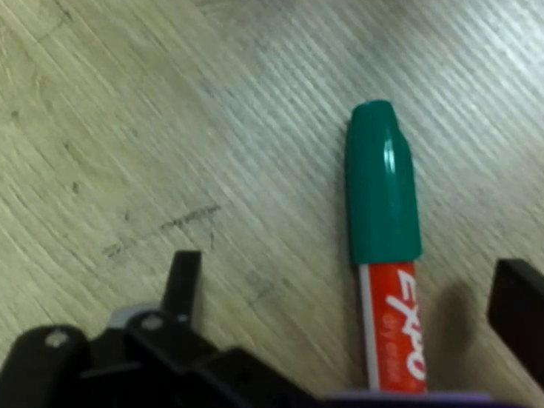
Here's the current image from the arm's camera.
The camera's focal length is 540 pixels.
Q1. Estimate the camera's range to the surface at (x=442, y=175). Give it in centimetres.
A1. 18.1 centimetres

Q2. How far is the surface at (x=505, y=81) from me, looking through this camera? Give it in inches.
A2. 7.3 inches

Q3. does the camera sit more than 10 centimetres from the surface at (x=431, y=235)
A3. yes

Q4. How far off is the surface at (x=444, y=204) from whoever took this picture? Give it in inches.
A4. 7.1 inches

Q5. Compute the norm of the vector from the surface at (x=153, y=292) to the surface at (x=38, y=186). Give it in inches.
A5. 2.2 inches

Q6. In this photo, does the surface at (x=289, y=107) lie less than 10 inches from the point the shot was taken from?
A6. yes

